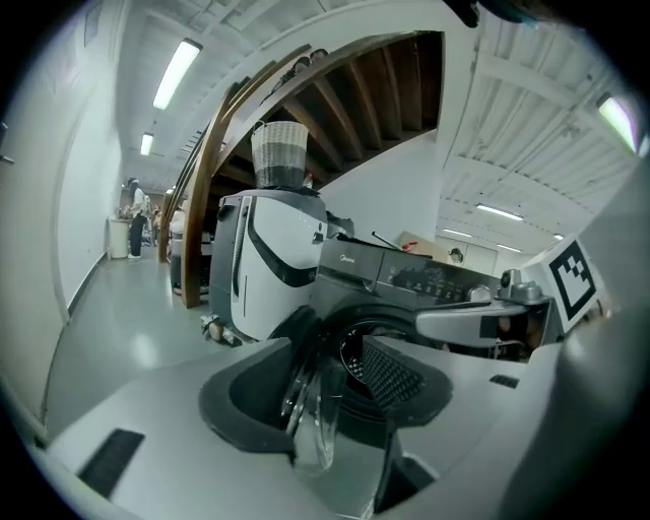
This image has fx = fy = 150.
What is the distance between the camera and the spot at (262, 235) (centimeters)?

It's 73.3 cm away.

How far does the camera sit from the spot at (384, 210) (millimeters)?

Around 1708 mm.

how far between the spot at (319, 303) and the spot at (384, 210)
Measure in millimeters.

My estimate is 1579 mm.

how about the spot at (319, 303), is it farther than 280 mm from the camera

yes

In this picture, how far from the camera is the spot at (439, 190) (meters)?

Roughly 1.780 m.

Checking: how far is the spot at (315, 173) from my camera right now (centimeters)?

168.8 cm or so.

